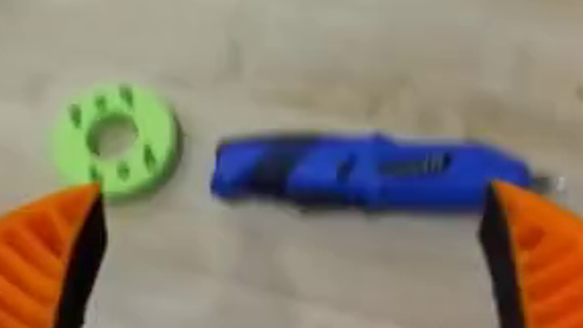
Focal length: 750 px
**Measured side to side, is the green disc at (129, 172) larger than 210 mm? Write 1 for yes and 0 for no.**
0

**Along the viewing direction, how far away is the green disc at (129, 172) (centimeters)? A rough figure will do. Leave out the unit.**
52

